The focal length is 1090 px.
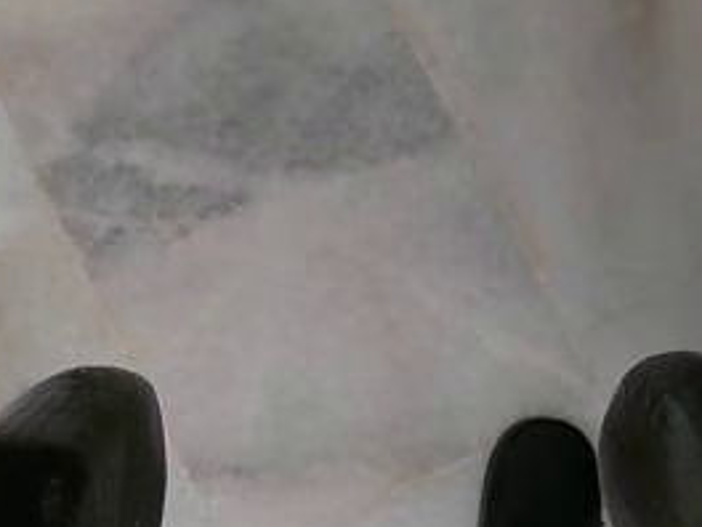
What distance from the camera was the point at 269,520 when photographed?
0.674 m

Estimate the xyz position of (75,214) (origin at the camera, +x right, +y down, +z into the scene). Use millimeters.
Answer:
(-181, -31, 706)

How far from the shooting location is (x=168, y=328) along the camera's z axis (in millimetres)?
693

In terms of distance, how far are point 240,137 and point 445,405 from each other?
21.7 centimetres

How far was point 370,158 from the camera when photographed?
0.695 m

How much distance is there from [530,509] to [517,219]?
18.0cm

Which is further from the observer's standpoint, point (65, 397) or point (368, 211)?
point (368, 211)

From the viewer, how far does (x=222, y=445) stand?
2.236ft

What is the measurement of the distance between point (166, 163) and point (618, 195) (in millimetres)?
290

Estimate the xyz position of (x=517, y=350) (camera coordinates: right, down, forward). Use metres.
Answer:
(0.104, 0.055, 0.675)

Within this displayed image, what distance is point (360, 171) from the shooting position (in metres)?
0.695

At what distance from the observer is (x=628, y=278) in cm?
67.5

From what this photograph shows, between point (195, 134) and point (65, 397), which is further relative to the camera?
point (195, 134)

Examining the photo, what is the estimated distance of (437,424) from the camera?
2.209 feet

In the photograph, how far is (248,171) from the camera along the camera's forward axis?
700 millimetres

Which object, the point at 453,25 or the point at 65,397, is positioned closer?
the point at 65,397

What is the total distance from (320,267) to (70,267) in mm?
165

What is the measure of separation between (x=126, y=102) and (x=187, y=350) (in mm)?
169

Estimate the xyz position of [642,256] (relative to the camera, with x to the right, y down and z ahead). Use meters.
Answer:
(0.181, -0.003, 0.676)

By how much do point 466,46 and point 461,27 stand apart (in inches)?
0.50

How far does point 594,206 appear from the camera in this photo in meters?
0.682
